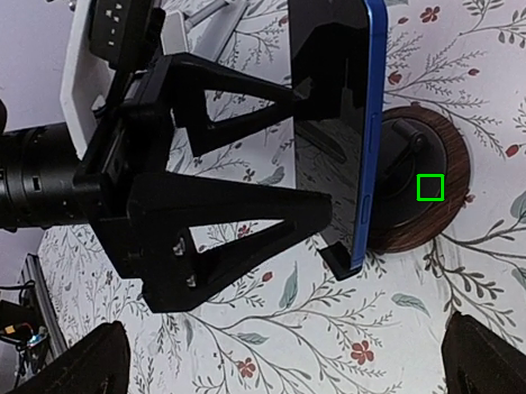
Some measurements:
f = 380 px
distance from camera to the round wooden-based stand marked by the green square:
197 mm.
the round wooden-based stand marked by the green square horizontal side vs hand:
Right.
